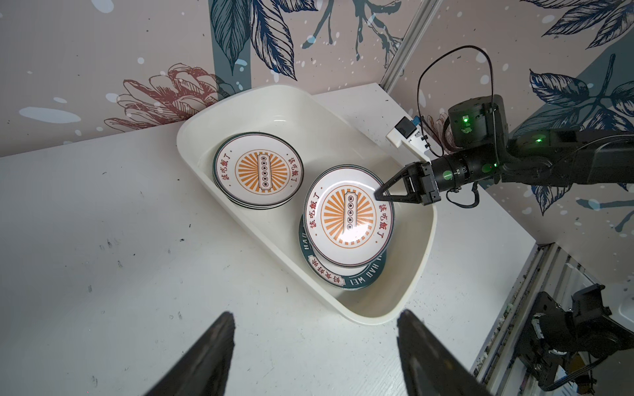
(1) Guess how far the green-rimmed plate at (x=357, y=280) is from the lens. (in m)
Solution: 0.397
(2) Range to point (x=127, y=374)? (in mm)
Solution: 276
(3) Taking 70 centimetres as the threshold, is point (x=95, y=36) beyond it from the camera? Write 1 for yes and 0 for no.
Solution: 0
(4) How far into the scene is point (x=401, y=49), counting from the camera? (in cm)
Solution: 79.4
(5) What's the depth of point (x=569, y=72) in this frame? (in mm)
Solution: 516
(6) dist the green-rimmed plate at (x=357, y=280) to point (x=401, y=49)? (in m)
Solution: 0.777
